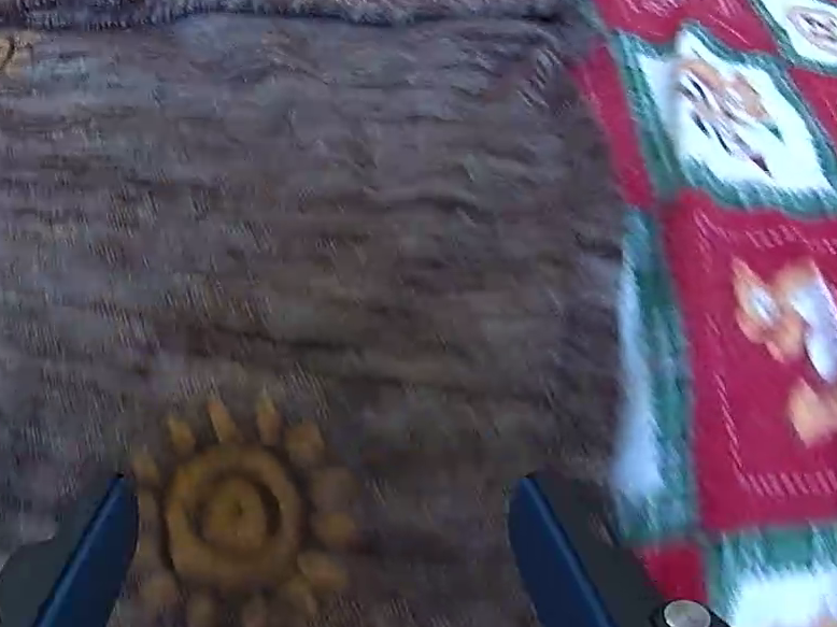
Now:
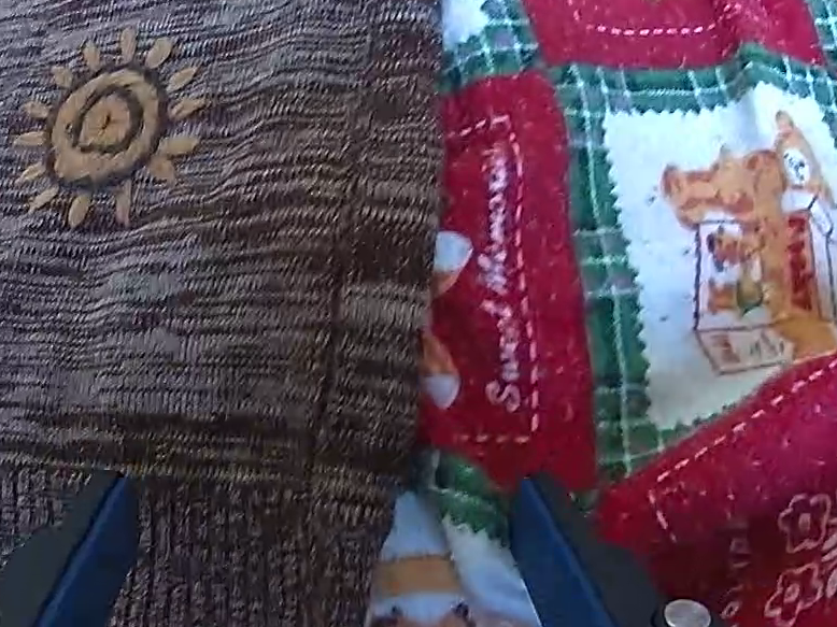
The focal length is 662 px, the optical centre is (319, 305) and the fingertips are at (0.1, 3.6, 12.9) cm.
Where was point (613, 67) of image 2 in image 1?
[756, 529]
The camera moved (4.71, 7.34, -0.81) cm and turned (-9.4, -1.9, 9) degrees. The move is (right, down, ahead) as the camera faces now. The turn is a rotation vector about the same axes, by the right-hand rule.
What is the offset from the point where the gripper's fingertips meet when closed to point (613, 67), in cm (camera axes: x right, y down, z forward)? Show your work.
In image 1: (756, 529)
Lens distortion: too large to triangulate
Estimated depth ≈ 13.7 cm
Right of the camera ≈ 6.9 cm
Down from the camera ≈ -5.6 cm
Offset = (right, down, depth) - fingertips = (6.9, -5.6, 13.7) - (0.1, 3.6, 12.9) = (6.8, -9.2, 0.8) cm
Between the fingers? no
